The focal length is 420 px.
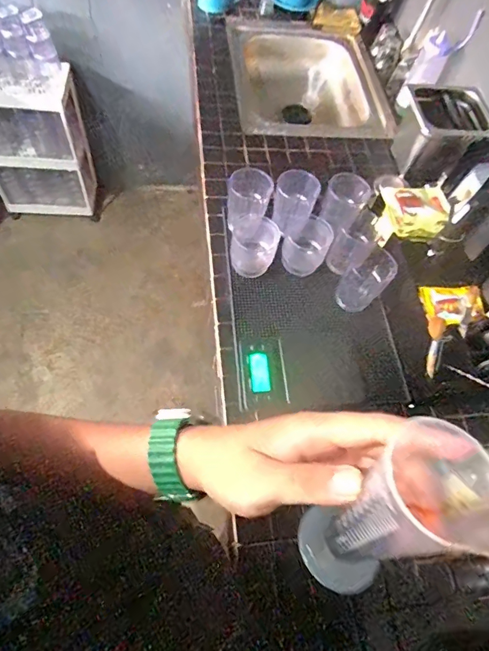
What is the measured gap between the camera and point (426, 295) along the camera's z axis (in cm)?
72.6

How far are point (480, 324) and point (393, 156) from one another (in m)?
0.58

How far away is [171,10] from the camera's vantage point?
1.51 metres

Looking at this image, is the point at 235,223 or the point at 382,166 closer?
the point at 235,223

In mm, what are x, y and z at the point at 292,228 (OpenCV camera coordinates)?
(92, -187, 813)

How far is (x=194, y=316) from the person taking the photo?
177.5 cm

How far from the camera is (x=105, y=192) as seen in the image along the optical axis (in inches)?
81.69

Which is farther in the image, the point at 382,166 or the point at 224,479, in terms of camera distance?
the point at 382,166

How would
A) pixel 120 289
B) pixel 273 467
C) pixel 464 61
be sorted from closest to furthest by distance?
1. pixel 273 467
2. pixel 464 61
3. pixel 120 289

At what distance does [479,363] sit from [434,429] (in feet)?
1.84

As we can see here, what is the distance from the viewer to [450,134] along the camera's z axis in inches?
36.26

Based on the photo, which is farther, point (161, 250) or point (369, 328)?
point (161, 250)

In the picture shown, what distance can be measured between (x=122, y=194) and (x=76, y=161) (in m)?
0.37

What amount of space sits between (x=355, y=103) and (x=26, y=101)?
115.3 centimetres

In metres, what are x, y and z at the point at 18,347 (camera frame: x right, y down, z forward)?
(-0.880, 0.087, 1.652)

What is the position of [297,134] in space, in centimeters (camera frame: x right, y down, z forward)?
(13.1, -47.3, 104.9)

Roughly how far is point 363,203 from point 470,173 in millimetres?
200

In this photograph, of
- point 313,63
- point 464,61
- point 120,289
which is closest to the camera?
point 464,61

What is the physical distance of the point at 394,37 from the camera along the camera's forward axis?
1241 millimetres

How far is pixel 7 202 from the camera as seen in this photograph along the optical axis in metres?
1.83

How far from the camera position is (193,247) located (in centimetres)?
190.6

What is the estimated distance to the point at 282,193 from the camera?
2.613 feet

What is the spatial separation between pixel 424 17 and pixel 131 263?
134.7 cm
